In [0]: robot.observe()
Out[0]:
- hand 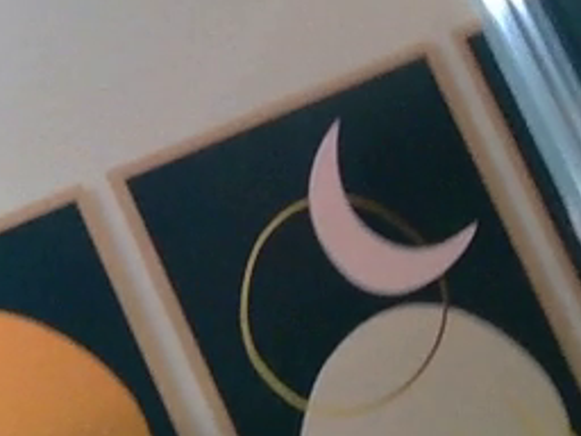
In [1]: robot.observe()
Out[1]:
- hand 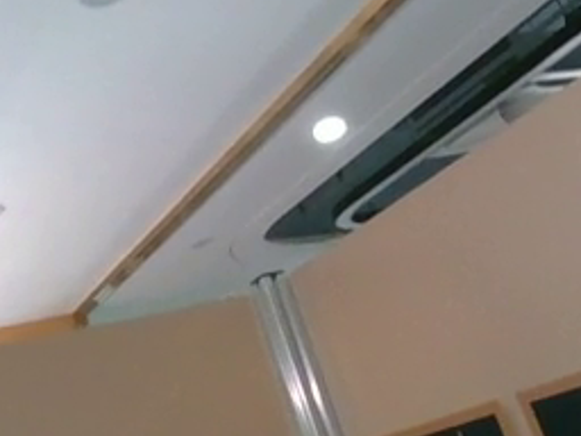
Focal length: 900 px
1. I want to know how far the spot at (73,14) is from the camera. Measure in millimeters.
2348 mm
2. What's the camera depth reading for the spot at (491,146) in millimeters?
758 mm
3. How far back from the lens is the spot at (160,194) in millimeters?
3853 mm
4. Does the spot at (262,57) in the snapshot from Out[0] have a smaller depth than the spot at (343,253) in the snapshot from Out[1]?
yes
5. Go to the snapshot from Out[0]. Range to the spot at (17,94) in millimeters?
710 mm
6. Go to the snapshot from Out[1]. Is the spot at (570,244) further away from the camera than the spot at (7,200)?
no
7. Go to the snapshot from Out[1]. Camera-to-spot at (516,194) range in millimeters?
742 mm
